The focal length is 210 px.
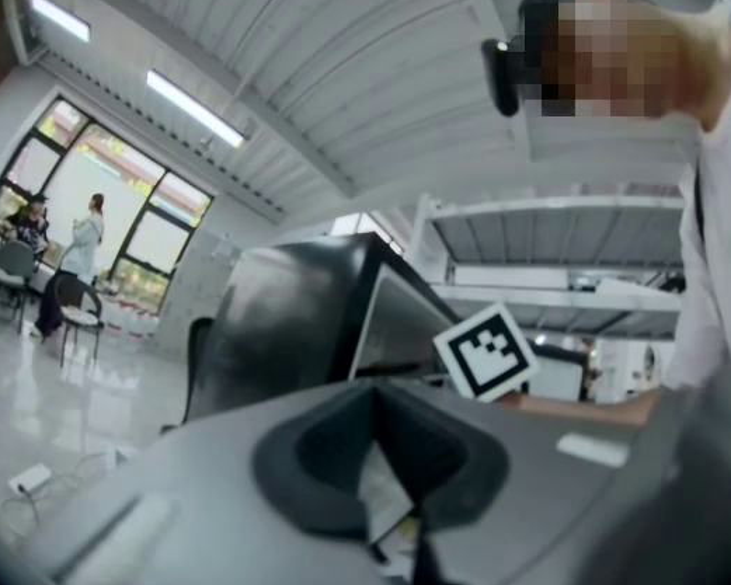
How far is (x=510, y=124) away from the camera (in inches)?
44.96

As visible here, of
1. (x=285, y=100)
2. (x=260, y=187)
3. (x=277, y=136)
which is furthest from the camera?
(x=260, y=187)

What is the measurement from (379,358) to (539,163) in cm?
189.9

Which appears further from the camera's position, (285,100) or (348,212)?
(348,212)

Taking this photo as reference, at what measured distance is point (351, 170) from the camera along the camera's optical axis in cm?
223.7

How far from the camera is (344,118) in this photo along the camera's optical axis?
1.563m

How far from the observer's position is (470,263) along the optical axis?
1426 mm

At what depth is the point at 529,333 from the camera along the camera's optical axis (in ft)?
3.573

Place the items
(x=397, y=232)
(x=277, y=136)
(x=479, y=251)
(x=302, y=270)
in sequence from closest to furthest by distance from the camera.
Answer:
1. (x=302, y=270)
2. (x=479, y=251)
3. (x=277, y=136)
4. (x=397, y=232)

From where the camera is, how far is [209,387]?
0.281m

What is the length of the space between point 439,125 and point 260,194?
308.4 cm

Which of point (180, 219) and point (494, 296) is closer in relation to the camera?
point (494, 296)

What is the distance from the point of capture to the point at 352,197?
2.509 m

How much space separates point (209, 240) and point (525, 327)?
3.680 metres

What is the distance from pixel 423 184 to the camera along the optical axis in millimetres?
1896

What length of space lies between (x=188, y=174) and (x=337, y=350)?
4027mm

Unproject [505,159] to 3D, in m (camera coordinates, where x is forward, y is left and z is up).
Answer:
(1.392, -1.199, 1.120)

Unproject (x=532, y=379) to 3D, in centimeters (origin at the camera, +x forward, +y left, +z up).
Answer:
(42.3, -40.6, -22.2)

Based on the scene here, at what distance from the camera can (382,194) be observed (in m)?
2.213

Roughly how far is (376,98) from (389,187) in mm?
966

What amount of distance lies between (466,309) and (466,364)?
1.060 m

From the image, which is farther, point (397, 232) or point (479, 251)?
point (397, 232)

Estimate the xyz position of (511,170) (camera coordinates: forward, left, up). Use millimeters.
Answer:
(1357, -1202, 986)
